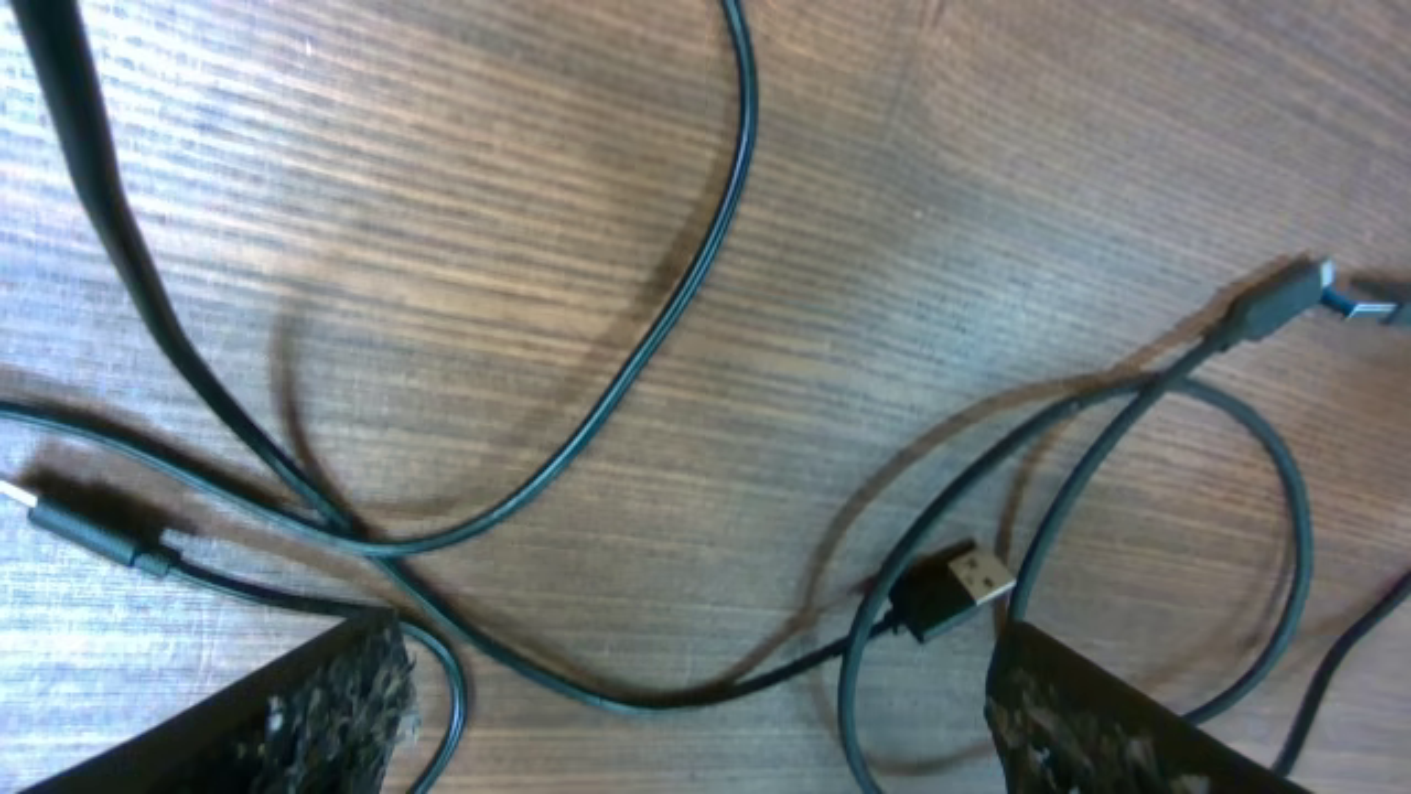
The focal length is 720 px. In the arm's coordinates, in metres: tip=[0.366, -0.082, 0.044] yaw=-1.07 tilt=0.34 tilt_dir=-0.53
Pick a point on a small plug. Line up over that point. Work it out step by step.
Small plug: at (957, 581)
Going straight down, the gripper lands at: (623, 489)
Gap right in the image ≈ 0.080 m
Gap up in the image ≈ -0.031 m
Image right, in the arm's axes = (cos(yaw), sin(yaw)) = (cos(-1.07), sin(-1.07)) = (0.480, -0.877)
Image up, in the arm's axes = (-sin(yaw), cos(yaw)) = (0.877, 0.480)
Move = gap right * image right + gap up * image up = 0.080 * (0.480, -0.877) + (-0.031) * (0.877, 0.480) = (0.011, -0.085) m
Target = tip + move = (0.366, -0.082) + (0.011, -0.085) = (0.377, -0.167) m
Length of the move = sqrt(0.011^2 + (-0.085)^2) = 0.086 m
Lined up before moving (within 0.02 m)? 0.086 >= 0.02, so no
